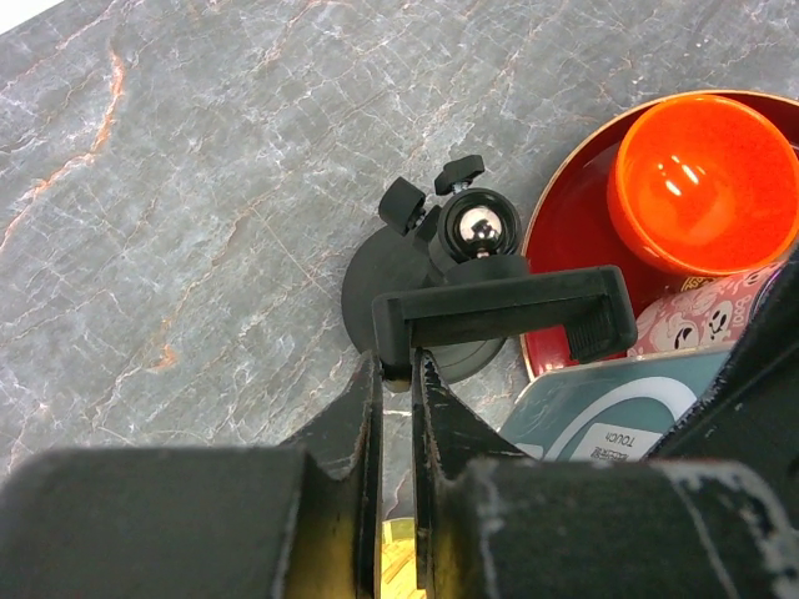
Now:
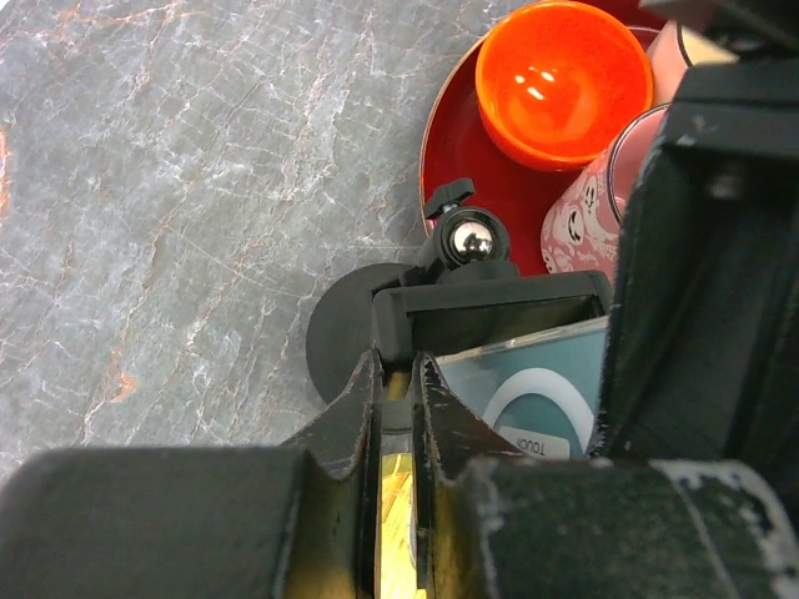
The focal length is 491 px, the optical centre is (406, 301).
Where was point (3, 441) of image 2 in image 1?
[31, 378]
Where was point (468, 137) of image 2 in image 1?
[583, 208]
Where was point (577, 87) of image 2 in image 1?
[716, 195]
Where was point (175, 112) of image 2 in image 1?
[294, 97]
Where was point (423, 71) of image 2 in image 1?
[555, 126]
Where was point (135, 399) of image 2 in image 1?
[171, 376]
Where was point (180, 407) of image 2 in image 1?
[214, 397]
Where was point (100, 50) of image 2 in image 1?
[239, 15]
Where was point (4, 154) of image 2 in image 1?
[117, 91]
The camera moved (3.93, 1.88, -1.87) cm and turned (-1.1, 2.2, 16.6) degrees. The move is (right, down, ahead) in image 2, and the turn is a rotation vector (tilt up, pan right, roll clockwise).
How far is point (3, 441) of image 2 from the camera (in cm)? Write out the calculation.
In image 1: (31, 378)
Lens distortion: small
With the camera's turn undone = (31, 378) rotated by (1.1, -2.2, -16.6) degrees = (40, 480)
Disparity in y = 480 - 441 = 39 px
Pixels from centre = 480 - 301 = 179 px
Depth = (focal length * move down - pixels from centre * move ahead) / disparity = (491 * 1.88 - 179 * (-1.87)) / 39 = (923.08 - (-334.73)) / 39 = 1257.81 / 39 = 32.3 cm
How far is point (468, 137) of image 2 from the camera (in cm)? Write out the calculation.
In image 1: (583, 208)
Lens distortion: small
With the camera's turn undone = (583, 208) rotated by (1.1, -2.2, -16.6) degrees = (528, 156)
Disparity in x = 528 - 468 = 60 px
Pixels from centre = 528 - 406 = 122 px
Depth = (focal length * move right - pixels from centre * move ahead) / disparity = (491 * 3.93 - 122 * (-1.87)) / 60 = (1929.63 - (-228.14)) / 60 = 2157.77 / 60 = 36.0 cm
